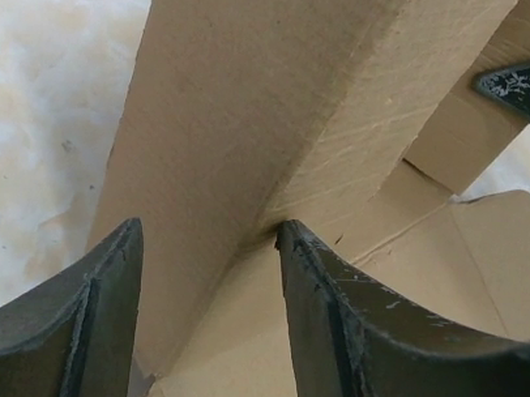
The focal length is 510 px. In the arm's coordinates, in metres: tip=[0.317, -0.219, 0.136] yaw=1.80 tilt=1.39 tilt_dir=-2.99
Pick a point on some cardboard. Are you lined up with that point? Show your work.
Cardboard: pixel (313, 26)
Where the gripper would land, going straight down: (207, 242)
Error right in the image ≈ -0.001 m
Error up in the image ≈ 0.028 m
Image right, in the arm's axes = (cos(yaw), sin(yaw)) = (cos(1.80), sin(1.80)) = (-0.227, 0.974)
Image up, in the arm's axes = (-sin(yaw), cos(yaw)) = (-0.974, -0.227)
Move = error right * image right + error up * image up = -0.001 * (-0.227, 0.974) + 0.028 * (-0.974, -0.227) = (-0.027, -0.007) m
New position = tip + move = (0.317, -0.219) + (-0.027, -0.007) = (0.290, -0.226) m
Distance to move = sqrt((-0.027)^2 + (-0.007)^2) = 0.028 m
Lined up (within 0.02 m)? 0.028 >= 0.02, so no
